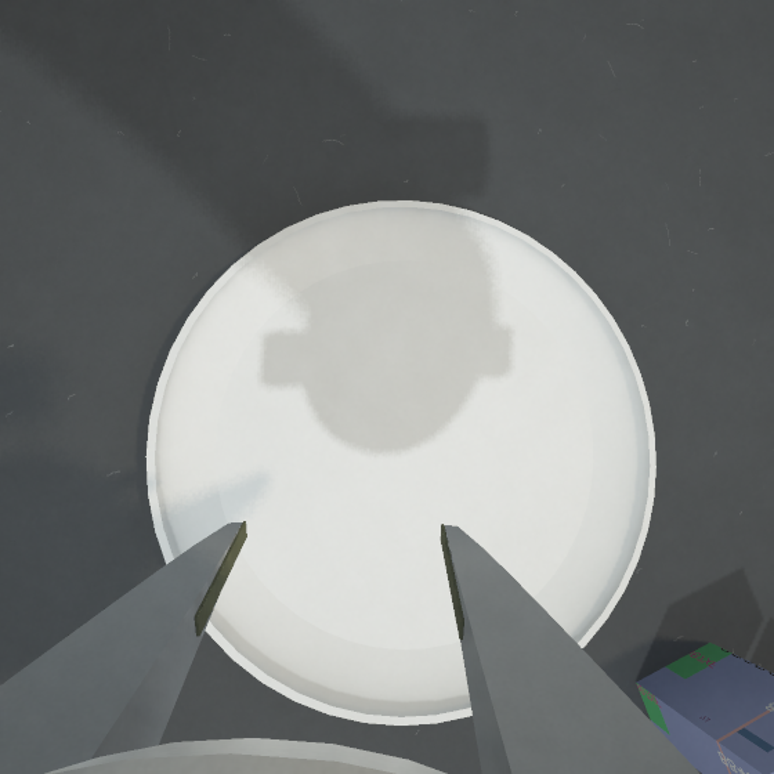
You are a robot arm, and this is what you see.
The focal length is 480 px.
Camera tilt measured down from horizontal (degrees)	79
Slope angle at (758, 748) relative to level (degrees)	90
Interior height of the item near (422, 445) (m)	0.015
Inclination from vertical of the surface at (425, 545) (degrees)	90
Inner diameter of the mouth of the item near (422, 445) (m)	0.243
